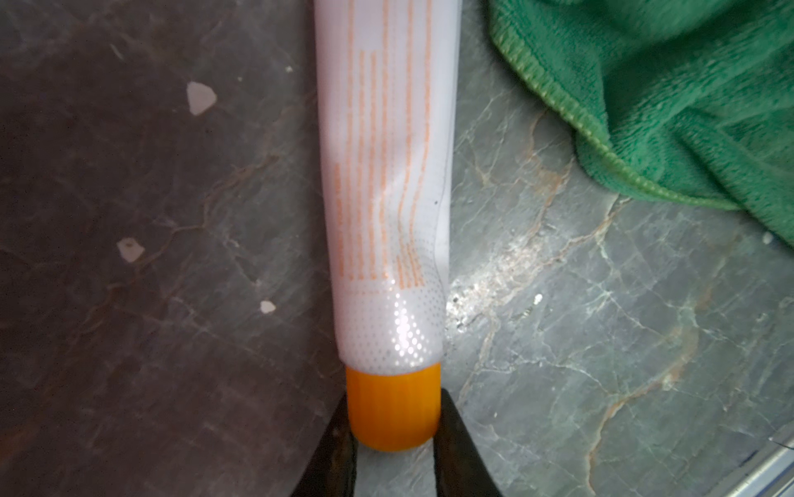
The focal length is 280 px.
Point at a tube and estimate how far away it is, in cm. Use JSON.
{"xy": [387, 44], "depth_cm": 7.1}
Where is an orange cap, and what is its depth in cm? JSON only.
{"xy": [412, 413], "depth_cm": 7.3}
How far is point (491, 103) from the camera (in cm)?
9.4
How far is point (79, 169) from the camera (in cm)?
8.2
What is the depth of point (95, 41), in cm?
8.0
